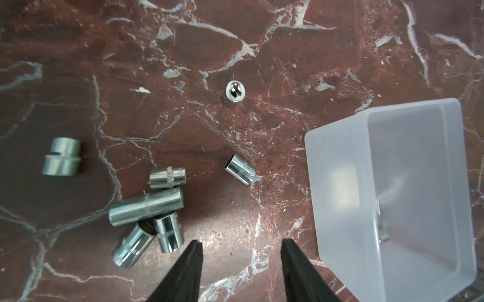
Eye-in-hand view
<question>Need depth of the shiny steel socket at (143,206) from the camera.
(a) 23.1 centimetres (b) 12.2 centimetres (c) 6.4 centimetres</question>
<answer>b</answer>
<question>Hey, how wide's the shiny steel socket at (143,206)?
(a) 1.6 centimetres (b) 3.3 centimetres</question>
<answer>a</answer>
